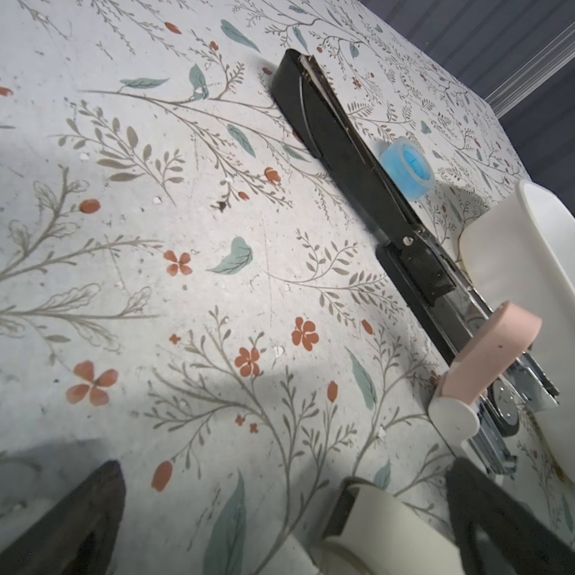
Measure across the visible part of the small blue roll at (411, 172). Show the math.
Physical span ≈ 4.9 cm
Opposite edges: (391, 144), (426, 193)
Span in the image = √((426 - 391)² + (193 - 144)²) = 60 px
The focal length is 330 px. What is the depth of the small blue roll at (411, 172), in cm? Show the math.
Distance from the camera = focal length × physical span / span in the image = 330 × 4.9 / 60 = 27.0 cm
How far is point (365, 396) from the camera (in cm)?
17.2
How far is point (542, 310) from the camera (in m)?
0.244
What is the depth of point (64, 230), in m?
0.120
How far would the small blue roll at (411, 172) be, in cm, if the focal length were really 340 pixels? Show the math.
Distance from the camera = focal length × physical span / span in the image = 340 × 4.9 / 60 = 27.8 cm
